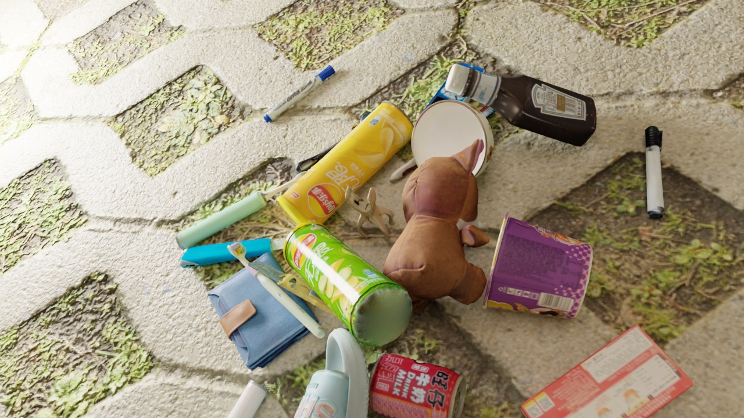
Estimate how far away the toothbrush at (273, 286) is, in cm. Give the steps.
Edges: (231, 243), (323, 337)
Physical size parallel to the image plane ≈ 16.9 cm
Size in the image = sqrt((323 - 231)^2 + (337 - 243)^2) = 132 px
Focal length ≈ 530 px
Depth = focal length * physical size / size in the image = 530 * 16.9 / 132 = 67.9 cm
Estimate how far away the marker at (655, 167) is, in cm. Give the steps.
Edges: (654, 126), (655, 219)
Physical size parallel to the image plane ≈ 11.4 cm
Size in the image = sqrt((655 - 654)^2 + (219 - 126)^2) = 93 px
Depth = focal length * physical size / size in the image = 530 * 11.4 / 93 = 65.0 cm
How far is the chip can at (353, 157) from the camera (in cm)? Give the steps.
Edges: (291, 218), (405, 114)
Physical size parallel to the image plane ≈ 21.9 cm
Size in the image = sqrt((405 - 291)^2 + (218 - 114)^2) = 154 px
Depth = focal length * physical size / size in the image = 530 * 21.9 / 154 = 75.4 cm
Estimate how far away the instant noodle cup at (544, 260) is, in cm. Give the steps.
Edges: (492, 260), (587, 283)
Physical size parallel to the image plane ≈ 10.9 cm
Size in the image = sqrt((587 - 492)^2 + (283 - 260)^2) = 98 px
Depth = focal length * physical size / size in the image = 530 * 10.9 / 98 = 58.9 cm
